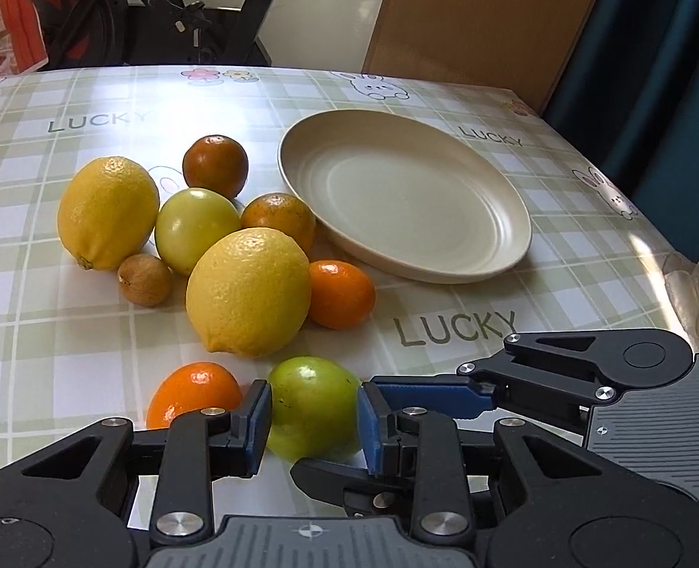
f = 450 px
I'd like to know the distance between the spot at (270, 284) and the spot at (514, 211). (in millimeters) 229 mm.
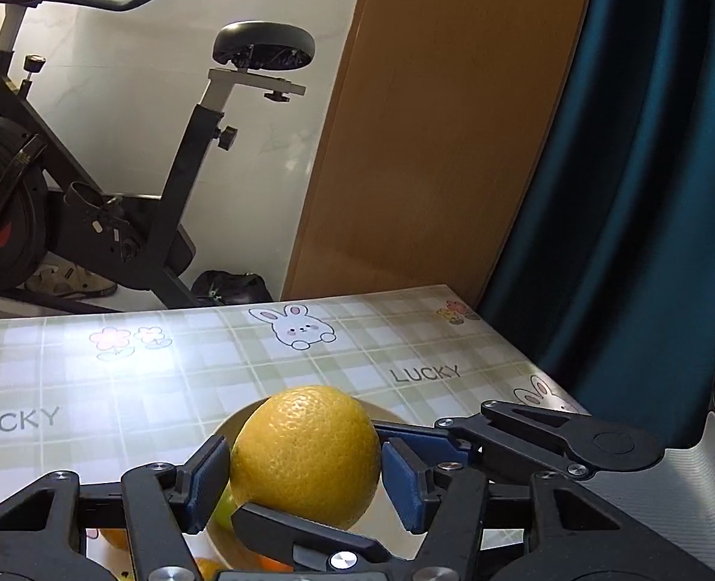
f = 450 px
I'd like to know the distance between the spot at (115, 115) and the spot at (36, 191). (in millimeters) 354 mm.
